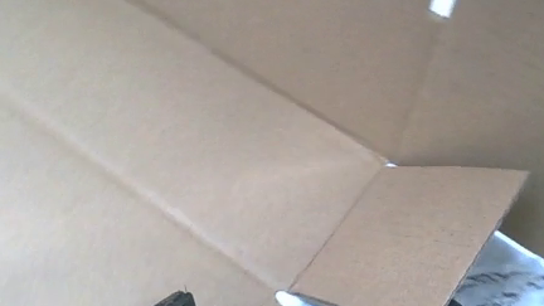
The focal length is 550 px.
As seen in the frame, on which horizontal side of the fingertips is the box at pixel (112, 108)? left
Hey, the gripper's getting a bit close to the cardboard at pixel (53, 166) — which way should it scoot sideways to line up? left
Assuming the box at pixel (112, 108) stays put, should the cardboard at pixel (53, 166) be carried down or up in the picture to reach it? up
